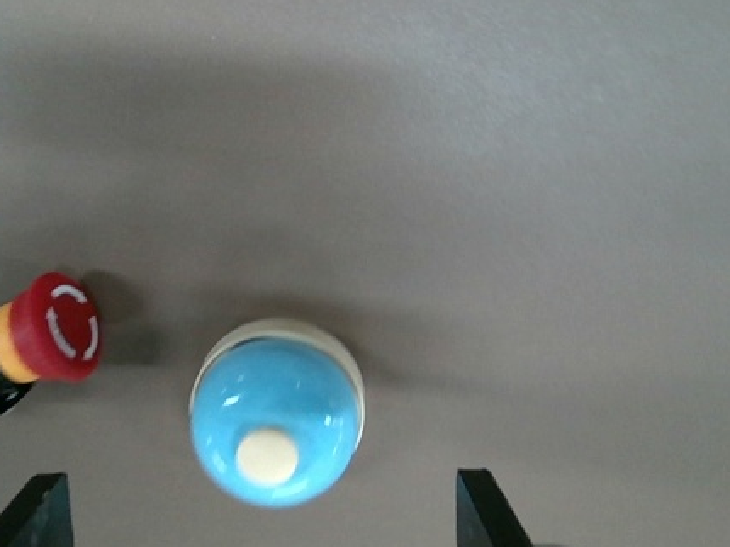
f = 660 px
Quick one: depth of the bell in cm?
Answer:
21.3
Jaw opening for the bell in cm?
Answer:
6.1
